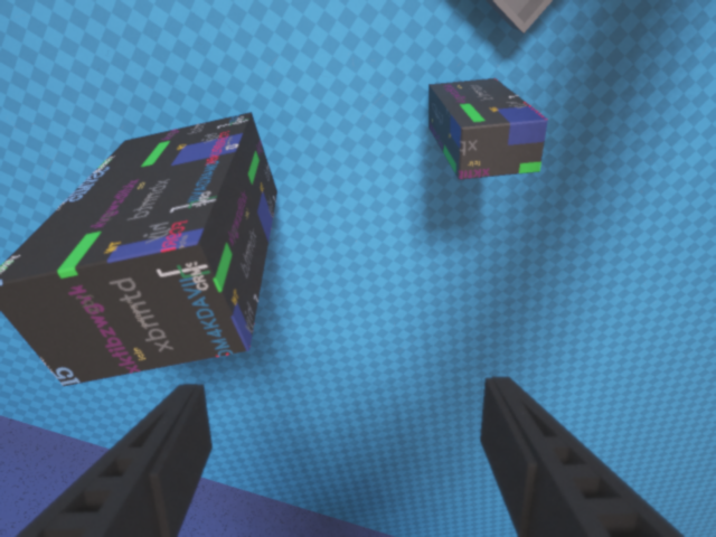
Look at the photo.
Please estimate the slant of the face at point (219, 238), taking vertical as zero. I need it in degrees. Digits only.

0

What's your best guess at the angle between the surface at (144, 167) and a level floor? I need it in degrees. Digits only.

90

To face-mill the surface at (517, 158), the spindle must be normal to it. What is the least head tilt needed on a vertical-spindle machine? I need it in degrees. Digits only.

0

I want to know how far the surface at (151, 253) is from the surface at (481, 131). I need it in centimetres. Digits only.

16.2

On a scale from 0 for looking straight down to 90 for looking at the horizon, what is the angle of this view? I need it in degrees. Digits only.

35

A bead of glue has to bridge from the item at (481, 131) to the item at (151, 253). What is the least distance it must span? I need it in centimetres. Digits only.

11.2

